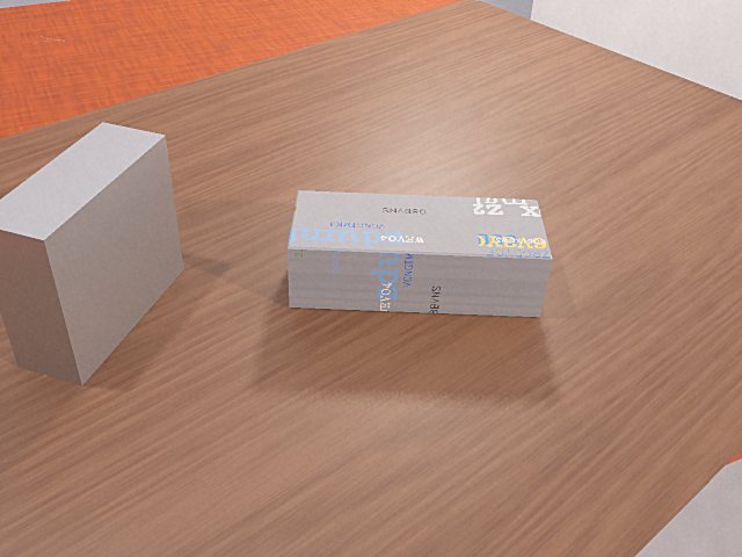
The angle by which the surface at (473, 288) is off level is 90 deg.
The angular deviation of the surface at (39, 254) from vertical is 0 deg.
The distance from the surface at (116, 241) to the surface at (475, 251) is 14.5 cm.
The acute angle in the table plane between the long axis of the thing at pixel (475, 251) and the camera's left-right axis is 1 deg.
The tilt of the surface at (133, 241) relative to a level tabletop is 90 deg.
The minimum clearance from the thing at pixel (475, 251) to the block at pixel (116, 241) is 5.1 cm.
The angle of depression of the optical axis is 38 deg.
